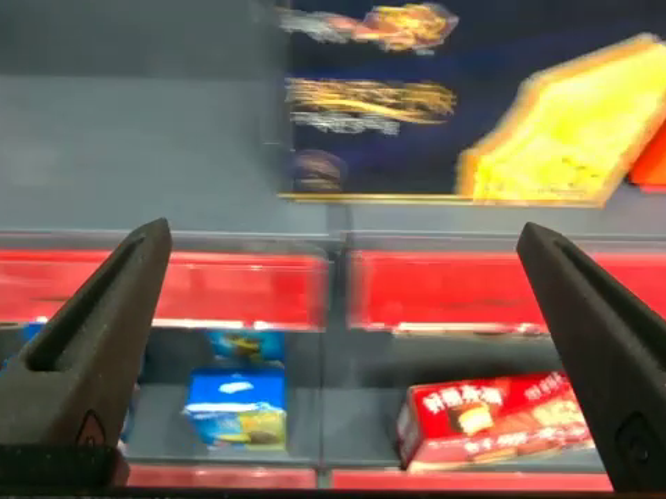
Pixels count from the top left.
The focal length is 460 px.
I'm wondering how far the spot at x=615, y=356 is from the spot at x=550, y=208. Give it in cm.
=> ~16.2 cm
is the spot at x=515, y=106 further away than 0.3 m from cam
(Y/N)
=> N
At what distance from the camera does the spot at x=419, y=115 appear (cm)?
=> 19.5 cm from the camera.
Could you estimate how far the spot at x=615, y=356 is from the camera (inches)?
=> Close to 3.4 in.
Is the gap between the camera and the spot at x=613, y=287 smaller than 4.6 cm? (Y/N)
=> N
